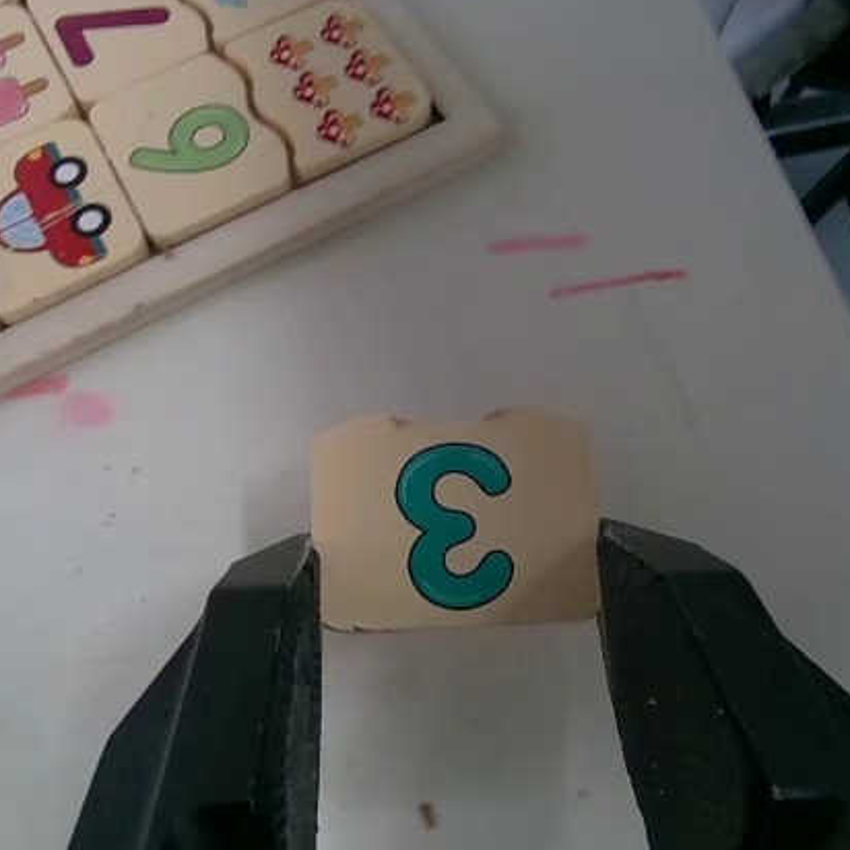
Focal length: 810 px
Find the true width of the number tile @ (194, 155). Answer: 3cm
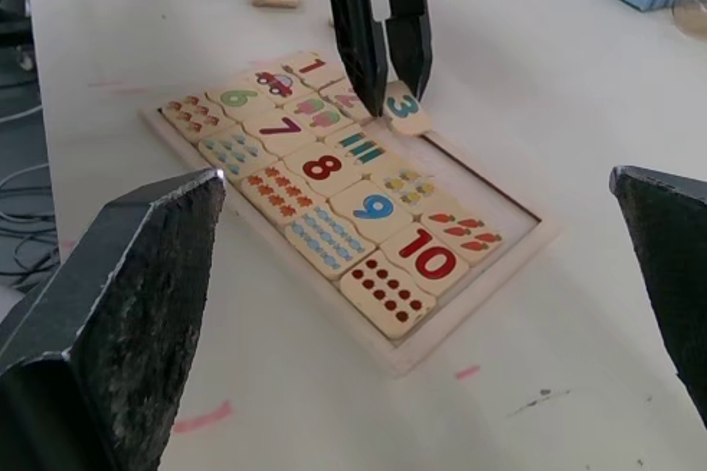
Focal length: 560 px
Find the true width of the tile @ (388, 297). Answer: 4cm
